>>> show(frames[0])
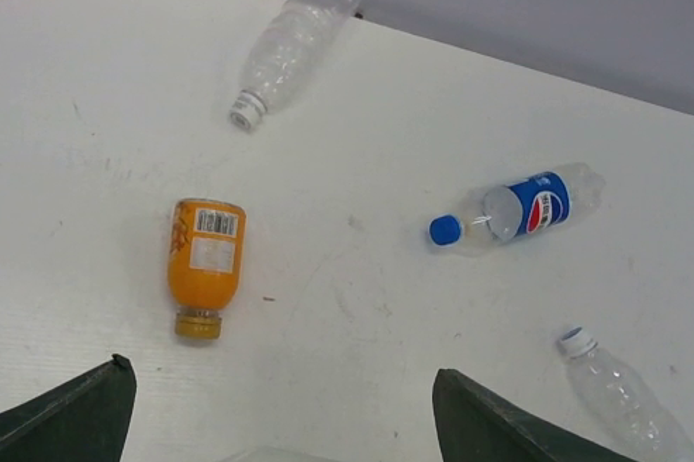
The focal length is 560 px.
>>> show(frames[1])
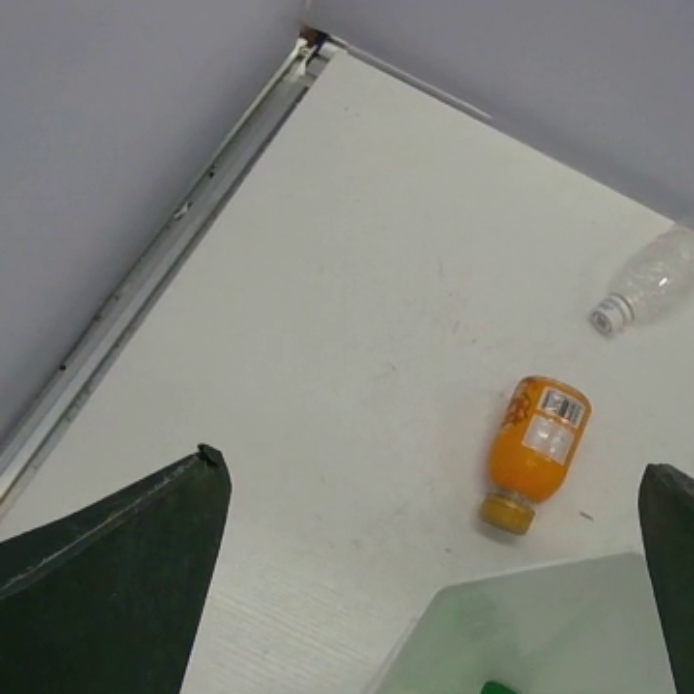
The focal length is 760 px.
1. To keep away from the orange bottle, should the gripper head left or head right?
Left
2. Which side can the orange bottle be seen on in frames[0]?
Left
